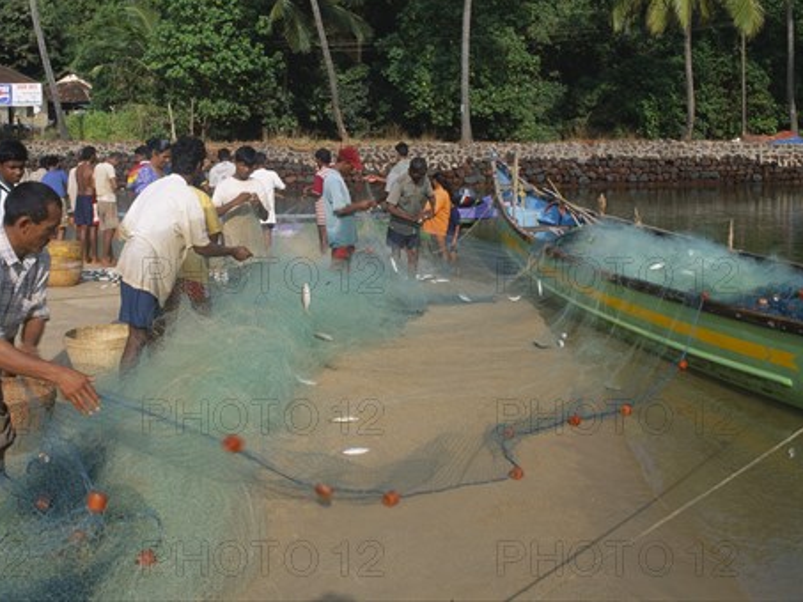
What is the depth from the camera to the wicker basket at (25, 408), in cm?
496.5
